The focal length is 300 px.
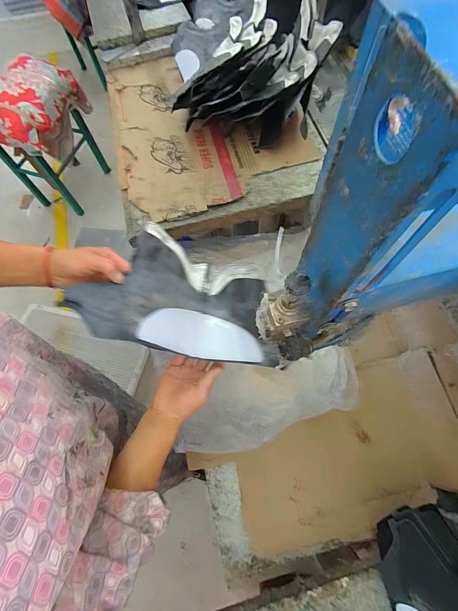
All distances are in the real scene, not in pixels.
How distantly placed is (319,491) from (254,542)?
14.5cm

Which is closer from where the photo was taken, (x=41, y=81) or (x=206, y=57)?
(x=206, y=57)

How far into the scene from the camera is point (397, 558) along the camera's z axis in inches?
17.13

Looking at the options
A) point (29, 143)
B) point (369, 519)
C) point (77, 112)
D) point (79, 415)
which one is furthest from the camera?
point (77, 112)

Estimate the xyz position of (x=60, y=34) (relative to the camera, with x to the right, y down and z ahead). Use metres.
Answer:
(-1.053, -1.713, 1.905)

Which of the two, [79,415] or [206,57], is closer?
[79,415]

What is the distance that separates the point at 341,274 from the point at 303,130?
0.617 meters

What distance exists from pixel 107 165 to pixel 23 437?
1761mm

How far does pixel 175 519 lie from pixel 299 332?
1084 millimetres

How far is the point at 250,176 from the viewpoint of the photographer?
706mm

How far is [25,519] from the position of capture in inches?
7.89

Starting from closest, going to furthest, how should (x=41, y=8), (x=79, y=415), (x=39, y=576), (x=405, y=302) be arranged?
(x=39, y=576) → (x=405, y=302) → (x=79, y=415) → (x=41, y=8)

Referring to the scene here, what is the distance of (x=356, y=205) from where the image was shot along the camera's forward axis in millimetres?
157

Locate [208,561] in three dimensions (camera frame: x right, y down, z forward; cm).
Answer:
(-6.7, 87.2, 102.2)

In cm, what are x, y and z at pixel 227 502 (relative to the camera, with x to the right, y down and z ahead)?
(0.0, 36.8, 55.9)

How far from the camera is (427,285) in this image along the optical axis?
0.239m

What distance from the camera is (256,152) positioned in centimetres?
72.9

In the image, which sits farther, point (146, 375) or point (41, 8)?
point (41, 8)

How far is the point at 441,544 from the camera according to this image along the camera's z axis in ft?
1.411

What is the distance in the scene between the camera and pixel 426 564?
1.370ft

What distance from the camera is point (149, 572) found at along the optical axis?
1030 mm

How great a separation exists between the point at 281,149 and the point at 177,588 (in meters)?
1.385

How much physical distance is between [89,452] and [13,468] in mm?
104
